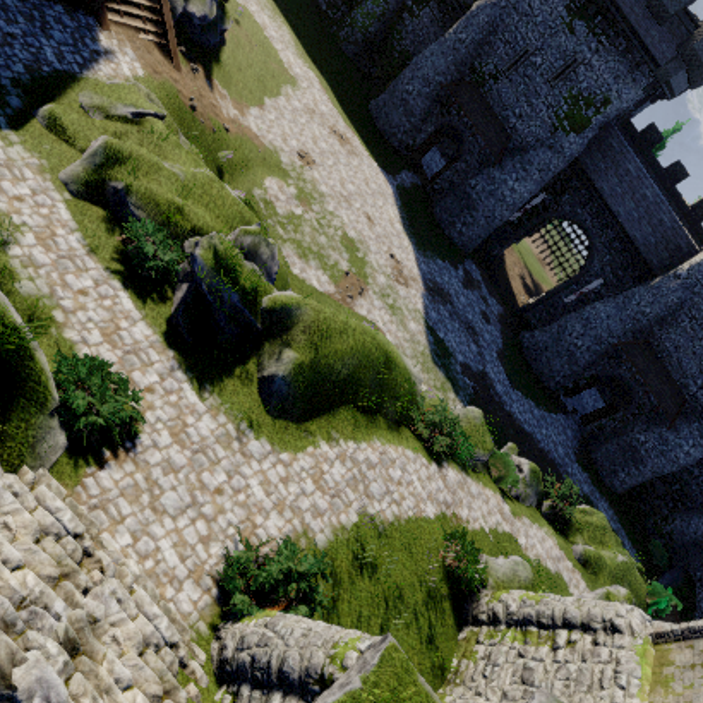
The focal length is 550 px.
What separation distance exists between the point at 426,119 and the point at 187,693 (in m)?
37.3

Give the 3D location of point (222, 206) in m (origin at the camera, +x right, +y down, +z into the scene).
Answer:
(-4.15, -4.56, 17.53)

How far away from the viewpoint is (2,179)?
503 inches

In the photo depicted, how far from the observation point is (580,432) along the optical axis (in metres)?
38.0

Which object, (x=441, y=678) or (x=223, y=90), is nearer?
(x=441, y=678)

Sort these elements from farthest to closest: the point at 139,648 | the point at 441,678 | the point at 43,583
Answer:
the point at 441,678, the point at 139,648, the point at 43,583

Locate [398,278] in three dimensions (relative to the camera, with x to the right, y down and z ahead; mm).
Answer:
(2418, -3761, 29386)

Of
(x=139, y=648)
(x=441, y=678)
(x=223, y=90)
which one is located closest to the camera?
(x=139, y=648)

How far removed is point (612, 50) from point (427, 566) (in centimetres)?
3103

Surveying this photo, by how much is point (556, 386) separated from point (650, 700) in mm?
28359

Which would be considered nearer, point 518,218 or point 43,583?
point 43,583

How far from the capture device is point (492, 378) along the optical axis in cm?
3239

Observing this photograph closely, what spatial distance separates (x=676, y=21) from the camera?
30.4m

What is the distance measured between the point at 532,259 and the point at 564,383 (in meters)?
20.4

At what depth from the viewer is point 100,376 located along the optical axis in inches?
416

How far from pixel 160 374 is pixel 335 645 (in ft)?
23.8

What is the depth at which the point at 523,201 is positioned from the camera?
1452 inches

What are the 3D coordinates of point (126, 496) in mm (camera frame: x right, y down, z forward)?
(-4390, 2828, 10282)

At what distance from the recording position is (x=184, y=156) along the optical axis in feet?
58.4

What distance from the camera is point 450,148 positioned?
4610cm

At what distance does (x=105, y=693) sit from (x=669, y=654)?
11.8m

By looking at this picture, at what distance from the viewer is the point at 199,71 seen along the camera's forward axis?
23486mm
